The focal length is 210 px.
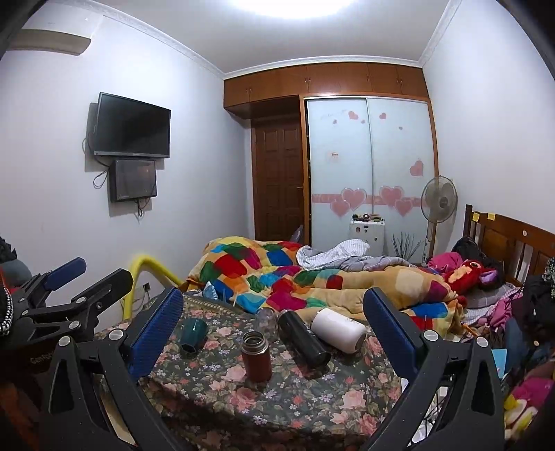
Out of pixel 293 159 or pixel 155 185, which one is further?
pixel 293 159

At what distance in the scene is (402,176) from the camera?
1.996m

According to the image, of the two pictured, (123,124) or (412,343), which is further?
(123,124)

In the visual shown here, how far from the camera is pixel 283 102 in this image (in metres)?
2.419

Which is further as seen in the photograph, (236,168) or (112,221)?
(236,168)

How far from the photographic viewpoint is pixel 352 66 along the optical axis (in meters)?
1.862

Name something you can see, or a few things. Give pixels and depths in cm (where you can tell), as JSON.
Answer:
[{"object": "black flask", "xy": [302, 338], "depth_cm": 47.2}, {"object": "maroon flask", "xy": [255, 356], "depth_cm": 37.6}, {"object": "small clear cup", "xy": [265, 318]}, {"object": "dark green faceted cup", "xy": [193, 334], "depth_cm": 50.3}, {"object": "red plush toy", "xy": [472, 274]}, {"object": "white cup", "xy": [339, 330], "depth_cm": 46.8}]

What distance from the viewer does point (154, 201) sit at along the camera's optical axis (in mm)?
1592

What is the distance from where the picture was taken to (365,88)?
1.891m

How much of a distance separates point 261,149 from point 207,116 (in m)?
1.121

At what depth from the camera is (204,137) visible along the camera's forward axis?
219.9 centimetres

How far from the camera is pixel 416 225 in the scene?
2.016 meters

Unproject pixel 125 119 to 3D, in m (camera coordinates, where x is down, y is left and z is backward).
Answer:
(-0.789, 1.037, -1.118)

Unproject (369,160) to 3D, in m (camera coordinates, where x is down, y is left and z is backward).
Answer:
(-0.764, -1.092, -2.102)

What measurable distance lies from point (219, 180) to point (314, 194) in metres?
1.168

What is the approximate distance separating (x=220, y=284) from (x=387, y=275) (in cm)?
76.0

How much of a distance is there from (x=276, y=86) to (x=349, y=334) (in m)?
2.688

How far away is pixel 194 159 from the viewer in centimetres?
206.8
